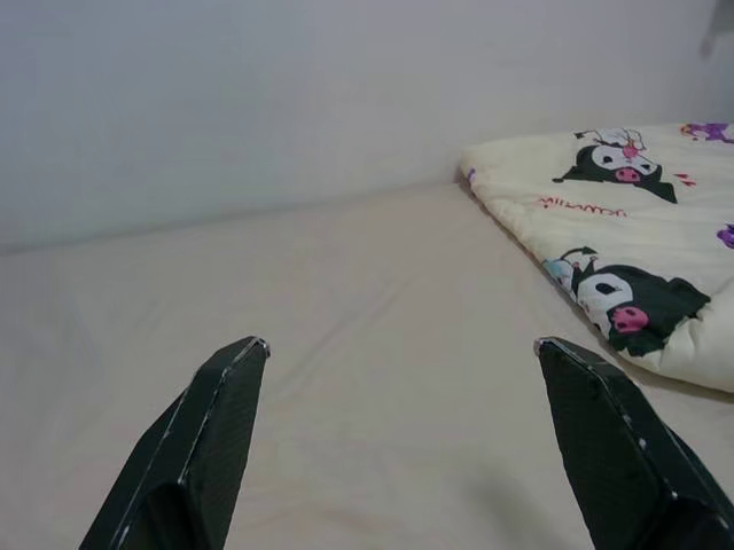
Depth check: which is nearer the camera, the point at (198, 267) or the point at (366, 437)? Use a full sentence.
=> Measured from the camera, the closer of the point at (198, 267) and the point at (366, 437) is the point at (366, 437).
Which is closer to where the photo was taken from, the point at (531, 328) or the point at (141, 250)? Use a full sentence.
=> From the camera's viewpoint, the closer of the point at (531, 328) and the point at (141, 250) is the point at (531, 328).
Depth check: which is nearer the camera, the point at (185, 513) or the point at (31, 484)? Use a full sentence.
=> Comparing how far the point at (185, 513) and the point at (31, 484) are from the camera, the nearer is the point at (185, 513).
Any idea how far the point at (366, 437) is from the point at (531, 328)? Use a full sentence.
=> The distance separating the point at (366, 437) and the point at (531, 328) is roughly 27.7 cm.
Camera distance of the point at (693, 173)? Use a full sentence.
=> From the lens, the point at (693, 173) is about 87.9 cm away.
